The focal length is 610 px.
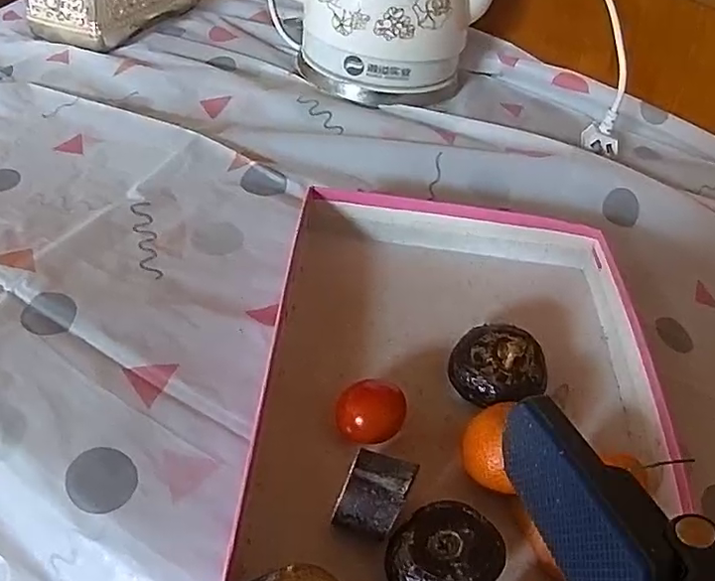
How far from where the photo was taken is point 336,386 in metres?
0.283

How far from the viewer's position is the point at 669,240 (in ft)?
1.372

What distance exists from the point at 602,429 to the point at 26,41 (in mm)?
609

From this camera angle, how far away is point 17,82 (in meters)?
0.452

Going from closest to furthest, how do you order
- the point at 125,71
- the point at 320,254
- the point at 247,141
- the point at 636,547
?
1. the point at 636,547
2. the point at 320,254
3. the point at 247,141
4. the point at 125,71

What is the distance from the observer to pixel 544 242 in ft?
1.197

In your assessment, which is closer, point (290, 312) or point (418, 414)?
point (418, 414)

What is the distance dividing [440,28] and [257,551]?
16.30 inches

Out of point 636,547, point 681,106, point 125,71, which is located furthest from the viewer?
point 681,106

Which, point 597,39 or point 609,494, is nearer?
point 609,494

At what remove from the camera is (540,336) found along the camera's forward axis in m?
0.328

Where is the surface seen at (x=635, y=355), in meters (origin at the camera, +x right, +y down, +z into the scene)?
(0.147, 0.037, 0.298)

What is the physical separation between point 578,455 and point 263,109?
0.416m

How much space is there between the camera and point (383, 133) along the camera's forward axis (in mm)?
447

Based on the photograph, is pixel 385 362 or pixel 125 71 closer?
pixel 385 362

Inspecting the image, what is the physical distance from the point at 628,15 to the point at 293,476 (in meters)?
0.515

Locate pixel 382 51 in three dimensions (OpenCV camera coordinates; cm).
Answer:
(2.5, -19.3, 47.1)

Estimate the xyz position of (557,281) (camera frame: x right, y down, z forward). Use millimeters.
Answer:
(123, -3, 362)

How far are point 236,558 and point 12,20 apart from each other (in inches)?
25.24

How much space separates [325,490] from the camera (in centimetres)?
24.3

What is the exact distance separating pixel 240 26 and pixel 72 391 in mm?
462

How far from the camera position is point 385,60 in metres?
0.478

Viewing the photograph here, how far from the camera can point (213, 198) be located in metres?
0.376
